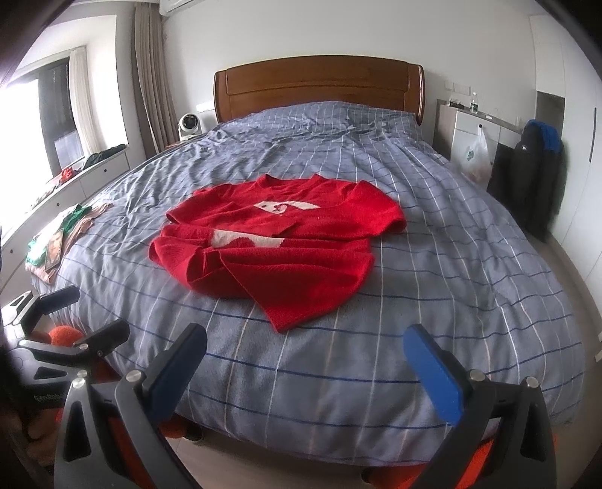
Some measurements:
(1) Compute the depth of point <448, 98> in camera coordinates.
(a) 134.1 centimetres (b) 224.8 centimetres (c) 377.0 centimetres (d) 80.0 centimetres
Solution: (a) 134.1 centimetres
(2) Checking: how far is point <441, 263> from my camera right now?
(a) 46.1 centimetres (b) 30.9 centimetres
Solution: (b) 30.9 centimetres
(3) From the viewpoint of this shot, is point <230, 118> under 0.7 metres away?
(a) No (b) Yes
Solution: (a) No
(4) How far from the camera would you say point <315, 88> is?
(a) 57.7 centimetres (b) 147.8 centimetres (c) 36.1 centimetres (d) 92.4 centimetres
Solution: (b) 147.8 centimetres
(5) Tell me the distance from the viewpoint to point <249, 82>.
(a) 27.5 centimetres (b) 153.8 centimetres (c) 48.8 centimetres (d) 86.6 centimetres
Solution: (b) 153.8 centimetres
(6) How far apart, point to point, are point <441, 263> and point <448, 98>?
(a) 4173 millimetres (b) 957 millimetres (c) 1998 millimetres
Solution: (c) 1998 millimetres
